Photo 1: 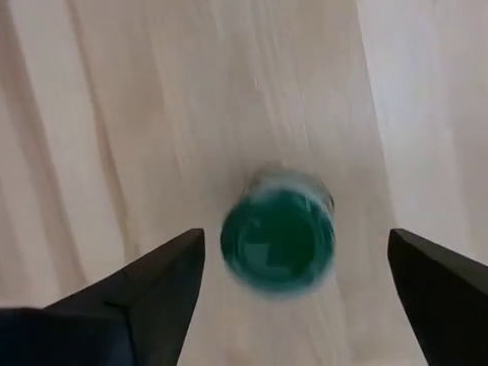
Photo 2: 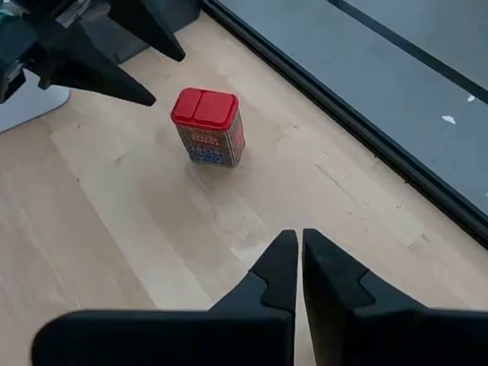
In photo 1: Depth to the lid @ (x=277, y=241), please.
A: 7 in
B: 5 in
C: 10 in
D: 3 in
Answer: B
